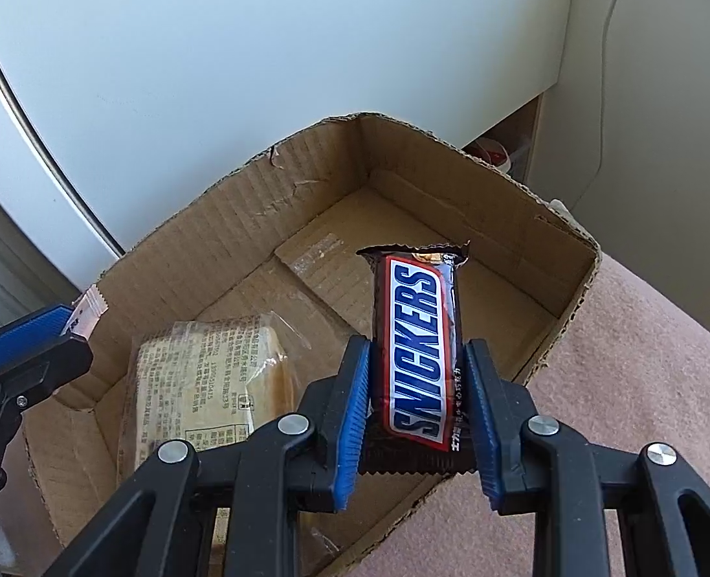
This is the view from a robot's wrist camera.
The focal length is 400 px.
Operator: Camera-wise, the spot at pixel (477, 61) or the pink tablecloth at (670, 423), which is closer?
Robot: The pink tablecloth at (670, 423).
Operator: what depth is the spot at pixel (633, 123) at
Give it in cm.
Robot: Approximately 43.1 centimeters.
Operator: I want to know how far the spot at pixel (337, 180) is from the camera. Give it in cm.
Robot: Approximately 24.7 centimeters.
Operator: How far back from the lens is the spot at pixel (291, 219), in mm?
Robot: Approximately 241 millimeters.
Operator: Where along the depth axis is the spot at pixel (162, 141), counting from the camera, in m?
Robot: Approximately 0.226 meters.
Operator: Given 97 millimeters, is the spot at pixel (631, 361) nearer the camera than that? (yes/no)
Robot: No.
